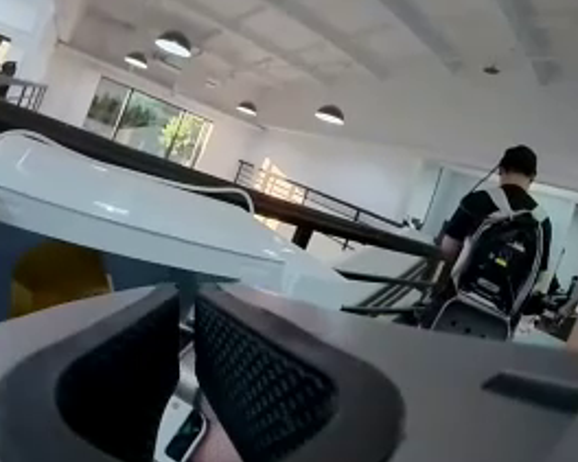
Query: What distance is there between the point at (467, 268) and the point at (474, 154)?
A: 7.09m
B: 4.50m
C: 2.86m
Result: B
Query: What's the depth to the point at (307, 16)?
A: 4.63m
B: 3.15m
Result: A
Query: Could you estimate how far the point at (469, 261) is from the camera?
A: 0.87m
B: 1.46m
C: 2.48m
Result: B
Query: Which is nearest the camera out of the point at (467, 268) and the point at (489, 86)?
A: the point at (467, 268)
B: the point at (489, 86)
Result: A
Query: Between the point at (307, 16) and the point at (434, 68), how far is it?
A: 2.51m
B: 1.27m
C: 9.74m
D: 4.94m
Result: A
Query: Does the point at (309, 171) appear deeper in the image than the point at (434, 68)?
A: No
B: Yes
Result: B
